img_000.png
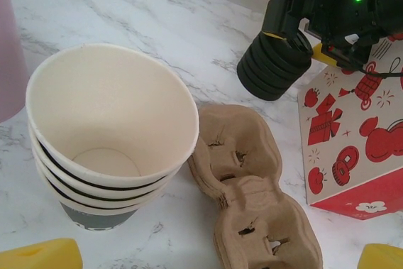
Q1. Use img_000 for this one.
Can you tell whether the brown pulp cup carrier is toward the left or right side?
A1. Right

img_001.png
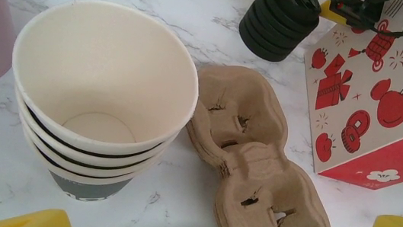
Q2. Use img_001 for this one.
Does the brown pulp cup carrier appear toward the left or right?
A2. Right

